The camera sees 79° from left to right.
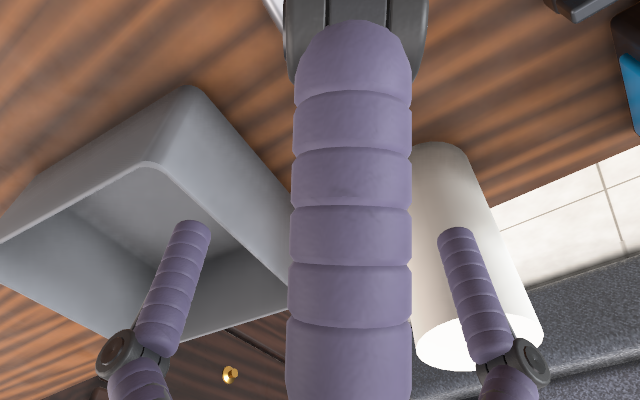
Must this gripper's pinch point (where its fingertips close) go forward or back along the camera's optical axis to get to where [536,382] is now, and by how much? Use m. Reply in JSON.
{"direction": "back", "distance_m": 0.023}

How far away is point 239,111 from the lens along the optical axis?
25.0cm

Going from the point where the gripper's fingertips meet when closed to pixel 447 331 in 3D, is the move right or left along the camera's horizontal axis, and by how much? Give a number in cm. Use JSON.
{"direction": "right", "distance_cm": 5.7}

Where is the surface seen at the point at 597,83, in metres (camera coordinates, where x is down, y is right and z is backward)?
(-0.070, 0.167, -0.235)

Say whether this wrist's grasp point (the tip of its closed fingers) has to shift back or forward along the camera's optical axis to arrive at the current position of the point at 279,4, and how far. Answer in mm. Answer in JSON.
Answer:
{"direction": "forward", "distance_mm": 60}

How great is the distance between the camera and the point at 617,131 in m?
0.258

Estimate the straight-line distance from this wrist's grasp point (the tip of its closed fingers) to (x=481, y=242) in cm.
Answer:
11.0

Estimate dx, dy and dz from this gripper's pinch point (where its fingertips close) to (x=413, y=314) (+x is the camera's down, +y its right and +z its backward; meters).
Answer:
(0.067, 0.045, -0.068)

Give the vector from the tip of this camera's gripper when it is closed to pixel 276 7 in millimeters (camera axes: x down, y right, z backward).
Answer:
(-86, -24, -61)

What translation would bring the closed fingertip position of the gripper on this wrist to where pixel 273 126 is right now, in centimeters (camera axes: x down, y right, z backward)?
(-4.0, -3.3, -12.7)

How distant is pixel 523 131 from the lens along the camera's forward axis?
10.17 inches

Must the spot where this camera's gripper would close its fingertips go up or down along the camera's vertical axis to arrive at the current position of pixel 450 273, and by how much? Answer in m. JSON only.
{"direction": "down", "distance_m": 0.035}

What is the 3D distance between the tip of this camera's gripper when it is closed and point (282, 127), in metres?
0.136

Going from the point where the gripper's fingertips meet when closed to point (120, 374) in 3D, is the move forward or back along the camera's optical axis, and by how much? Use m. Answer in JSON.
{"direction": "back", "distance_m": 0.026}

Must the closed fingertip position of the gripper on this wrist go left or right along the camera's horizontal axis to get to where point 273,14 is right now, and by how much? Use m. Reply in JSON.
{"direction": "left", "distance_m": 0.026}

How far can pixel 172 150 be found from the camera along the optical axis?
191mm

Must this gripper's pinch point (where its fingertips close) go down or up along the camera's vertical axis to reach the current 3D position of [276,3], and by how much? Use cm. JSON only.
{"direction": "up", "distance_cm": 8.8}
